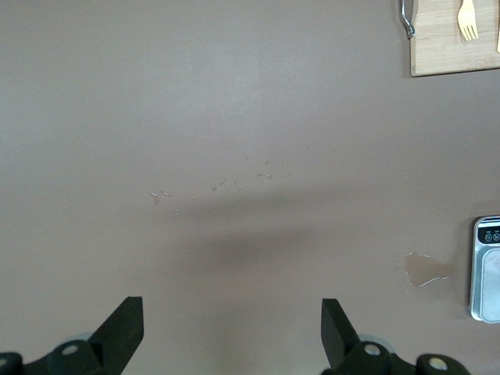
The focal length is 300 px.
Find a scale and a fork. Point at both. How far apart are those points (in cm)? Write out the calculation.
Scale: pixel (485, 269), depth ≈ 53.0 cm
Fork: pixel (467, 19), depth ≈ 46.9 cm
Offset across the image ≈ 41.3 cm
Depth offset = 53.0 - 46.9 = 6.1 cm
Straight-line distance = sqrt(offset across the image^2 + depth offset^2) = sqrt(41.3^2 + 6.1^2) = 41.7 cm
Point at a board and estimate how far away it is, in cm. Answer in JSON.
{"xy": [454, 47], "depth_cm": 48.0}
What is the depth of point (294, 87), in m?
0.50
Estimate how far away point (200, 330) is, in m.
0.59
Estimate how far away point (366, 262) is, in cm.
56.3
